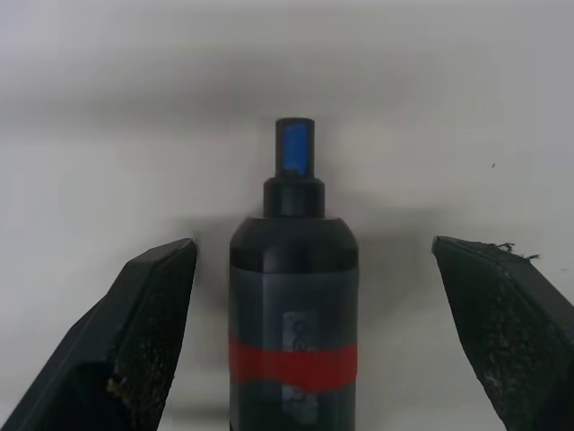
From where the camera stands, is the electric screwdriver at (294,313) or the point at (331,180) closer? The electric screwdriver at (294,313).
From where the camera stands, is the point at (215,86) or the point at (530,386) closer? The point at (530,386).
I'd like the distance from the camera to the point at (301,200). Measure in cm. 9.0 centimeters.
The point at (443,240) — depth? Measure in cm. 9.4 centimeters.
